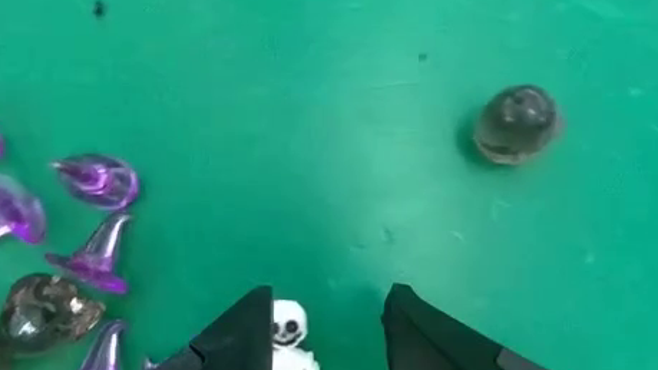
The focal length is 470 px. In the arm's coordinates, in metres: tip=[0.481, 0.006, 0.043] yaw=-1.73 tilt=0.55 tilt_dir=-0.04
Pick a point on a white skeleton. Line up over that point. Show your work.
White skeleton: pixel (288, 369)
Where the gripper would land: (324, 307)
Offset right in the image ≈ -0.009 m
Offset up in the image ≈ -0.017 m
Image right, in the arm's axes = (cos(yaw), sin(yaw)) = (cos(-1.73), sin(-1.73)) = (-0.159, -0.987)
Image up, in the arm's axes = (-sin(yaw), cos(yaw)) = (0.987, -0.159)
Move = offset right * image right + offset up * image up = -0.009 * (-0.159, -0.987) + (-0.017) * (0.987, -0.159) = (-0.015, 0.012) m
Target = tip + move = (0.481, 0.006) + (-0.015, 0.012) = (0.466, 0.018) m
Length of the move = sqrt((-0.015)^2 + 0.012^2) = 0.019 m
Lined up already (within 0.02 m)? 0.019 < 0.02, so yes
